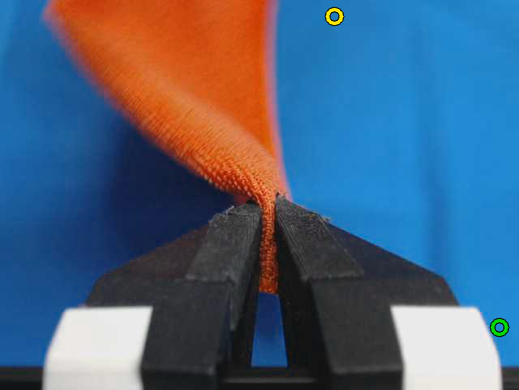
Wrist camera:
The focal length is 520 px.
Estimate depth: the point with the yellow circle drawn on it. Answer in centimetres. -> Estimated at 33.9cm.
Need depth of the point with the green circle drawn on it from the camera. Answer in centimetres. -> Depth: 27.9cm.
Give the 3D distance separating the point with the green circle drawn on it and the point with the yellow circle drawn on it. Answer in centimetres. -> It's about 21.4cm.
